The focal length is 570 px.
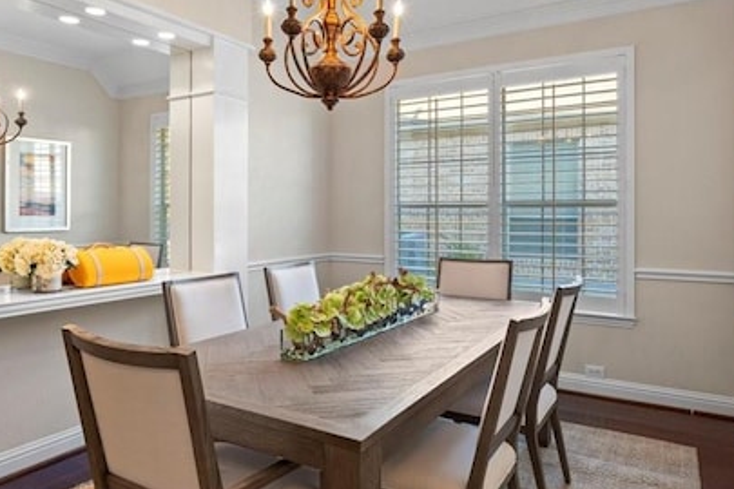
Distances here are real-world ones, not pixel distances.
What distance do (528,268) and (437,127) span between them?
4.40ft

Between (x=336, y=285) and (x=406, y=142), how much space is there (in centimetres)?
146

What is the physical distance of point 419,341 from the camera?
2.40 meters

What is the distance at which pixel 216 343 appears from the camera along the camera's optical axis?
233 centimetres

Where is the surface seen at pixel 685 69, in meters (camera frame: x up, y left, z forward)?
(1.15, -2.07, 3.82)

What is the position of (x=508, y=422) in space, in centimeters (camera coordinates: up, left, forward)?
(-61, -48, 204)

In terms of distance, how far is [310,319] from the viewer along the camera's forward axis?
214cm

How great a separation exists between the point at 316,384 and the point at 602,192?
3.03 m

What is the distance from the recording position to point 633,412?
389 centimetres

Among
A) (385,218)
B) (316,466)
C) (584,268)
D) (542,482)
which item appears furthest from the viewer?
(385,218)

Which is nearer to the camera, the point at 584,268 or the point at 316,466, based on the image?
the point at 316,466

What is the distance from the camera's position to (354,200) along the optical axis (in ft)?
16.9

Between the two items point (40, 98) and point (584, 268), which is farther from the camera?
point (40, 98)

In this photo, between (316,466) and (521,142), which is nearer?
(316,466)

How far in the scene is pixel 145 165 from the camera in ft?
19.6

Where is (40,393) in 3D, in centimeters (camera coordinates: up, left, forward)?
(-78, 171, 291)

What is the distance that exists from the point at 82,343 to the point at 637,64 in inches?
153

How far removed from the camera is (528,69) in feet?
14.1

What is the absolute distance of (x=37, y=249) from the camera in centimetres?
282

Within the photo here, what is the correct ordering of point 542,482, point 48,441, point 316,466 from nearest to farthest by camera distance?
point 316,466
point 542,482
point 48,441

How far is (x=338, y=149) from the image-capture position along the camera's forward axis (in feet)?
17.0

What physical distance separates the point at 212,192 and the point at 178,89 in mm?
764

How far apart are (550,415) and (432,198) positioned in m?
2.32
